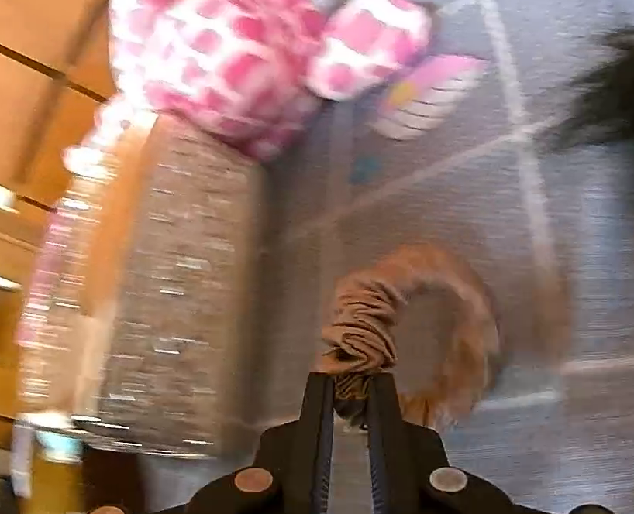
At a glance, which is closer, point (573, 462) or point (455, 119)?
point (573, 462)

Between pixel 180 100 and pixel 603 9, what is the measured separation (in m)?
0.213

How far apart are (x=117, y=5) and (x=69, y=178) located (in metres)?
0.566

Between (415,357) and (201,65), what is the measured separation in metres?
0.180

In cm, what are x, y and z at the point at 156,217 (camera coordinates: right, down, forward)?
(-8.2, -2.0, 23.5)

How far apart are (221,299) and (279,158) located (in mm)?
111

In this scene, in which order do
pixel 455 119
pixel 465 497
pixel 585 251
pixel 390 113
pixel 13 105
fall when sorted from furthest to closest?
pixel 13 105, pixel 390 113, pixel 455 119, pixel 585 251, pixel 465 497

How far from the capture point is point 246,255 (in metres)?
0.273

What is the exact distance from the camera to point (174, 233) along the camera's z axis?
0.240 m

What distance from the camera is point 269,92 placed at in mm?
256

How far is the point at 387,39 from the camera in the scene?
23.4 cm

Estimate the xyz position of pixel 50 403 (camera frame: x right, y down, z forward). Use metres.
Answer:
(-0.126, 0.068, 0.193)

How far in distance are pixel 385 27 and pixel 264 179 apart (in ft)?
0.424

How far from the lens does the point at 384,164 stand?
233mm

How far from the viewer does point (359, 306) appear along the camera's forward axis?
5.06 inches

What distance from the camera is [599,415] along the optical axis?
0.119m

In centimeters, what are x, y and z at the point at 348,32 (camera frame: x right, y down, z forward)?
(1.6, -12.1, 23.8)

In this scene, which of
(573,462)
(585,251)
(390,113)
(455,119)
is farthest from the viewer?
(390,113)

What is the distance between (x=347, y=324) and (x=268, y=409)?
5.09 inches

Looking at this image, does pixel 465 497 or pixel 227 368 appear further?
pixel 227 368

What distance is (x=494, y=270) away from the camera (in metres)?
0.167

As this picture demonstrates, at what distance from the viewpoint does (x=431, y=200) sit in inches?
7.95

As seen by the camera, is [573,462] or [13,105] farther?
[13,105]
